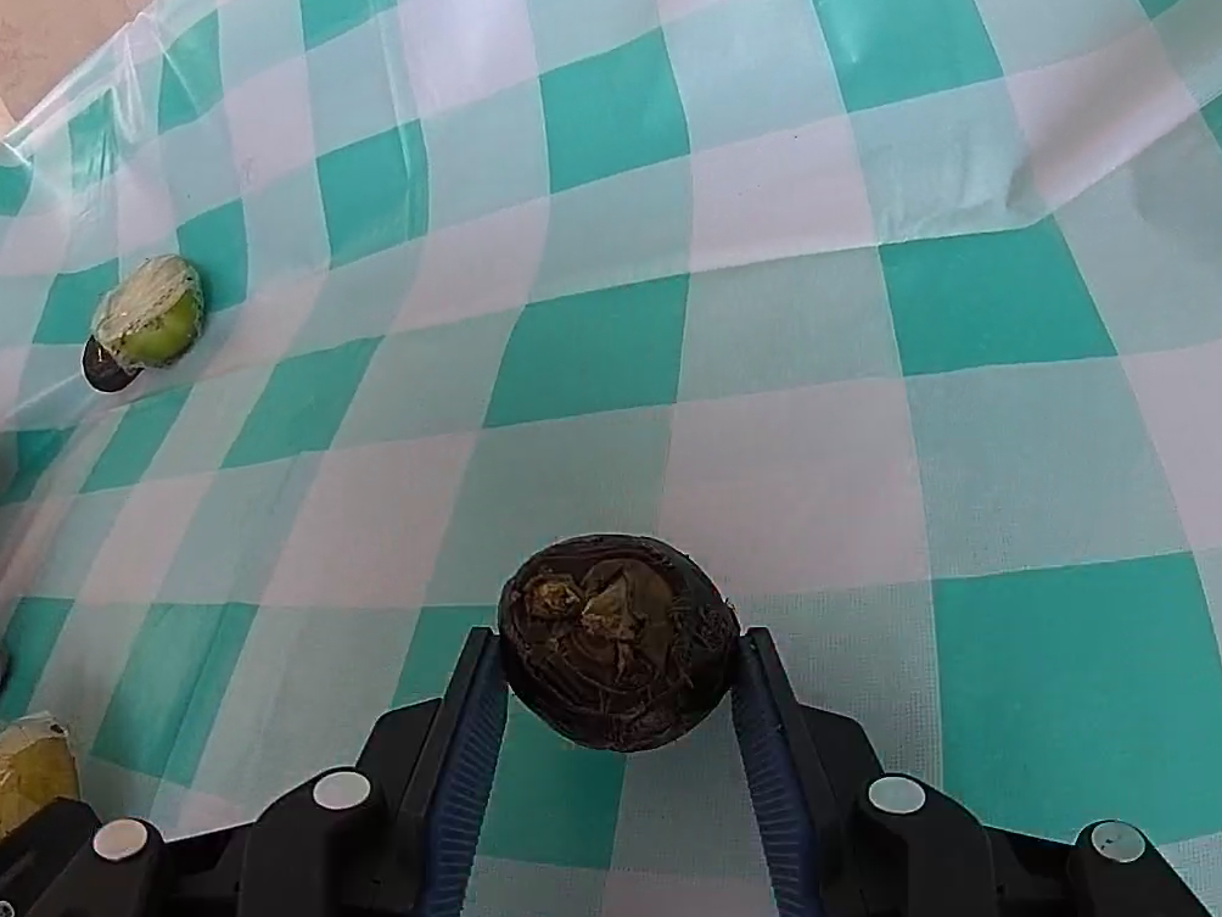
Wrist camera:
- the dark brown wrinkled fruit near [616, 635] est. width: 3.7 cm.
